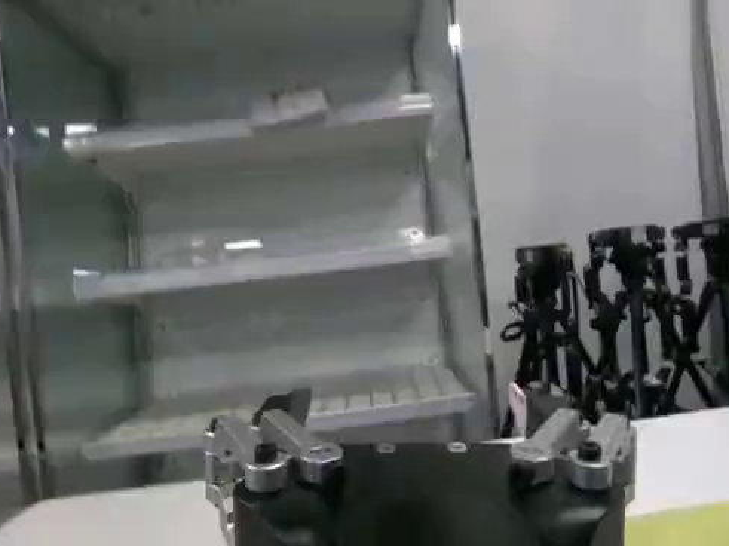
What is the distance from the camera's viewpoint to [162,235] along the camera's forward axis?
153.1 cm

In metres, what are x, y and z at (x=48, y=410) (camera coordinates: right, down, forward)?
(-0.675, 0.294, 1.062)

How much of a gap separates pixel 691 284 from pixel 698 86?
831 mm

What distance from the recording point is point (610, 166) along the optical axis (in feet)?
5.803

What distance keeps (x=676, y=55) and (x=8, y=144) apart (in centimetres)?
211.8

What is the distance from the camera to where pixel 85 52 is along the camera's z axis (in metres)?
1.371

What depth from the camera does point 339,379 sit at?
4.708ft

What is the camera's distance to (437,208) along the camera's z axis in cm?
139.4

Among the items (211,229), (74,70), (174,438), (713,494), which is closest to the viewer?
(713,494)

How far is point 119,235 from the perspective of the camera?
4.844ft

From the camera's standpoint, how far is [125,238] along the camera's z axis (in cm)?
149.9

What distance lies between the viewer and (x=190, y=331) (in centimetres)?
149.9

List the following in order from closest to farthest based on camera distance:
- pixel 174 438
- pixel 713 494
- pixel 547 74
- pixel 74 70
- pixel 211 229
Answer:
pixel 713 494, pixel 174 438, pixel 74 70, pixel 211 229, pixel 547 74

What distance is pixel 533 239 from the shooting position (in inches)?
68.73

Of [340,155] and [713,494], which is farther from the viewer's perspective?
[340,155]

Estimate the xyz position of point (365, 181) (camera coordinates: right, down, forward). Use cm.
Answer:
(0.6, -28.9, 156.2)

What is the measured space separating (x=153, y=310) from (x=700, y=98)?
81.19 inches

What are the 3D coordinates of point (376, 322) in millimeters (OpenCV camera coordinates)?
(38, 154, 1515)

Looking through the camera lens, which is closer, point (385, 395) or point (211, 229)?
point (385, 395)

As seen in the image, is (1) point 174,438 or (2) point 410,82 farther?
(2) point 410,82

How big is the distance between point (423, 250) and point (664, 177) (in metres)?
1.196

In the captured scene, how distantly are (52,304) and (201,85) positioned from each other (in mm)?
800

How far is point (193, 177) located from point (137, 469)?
0.881m
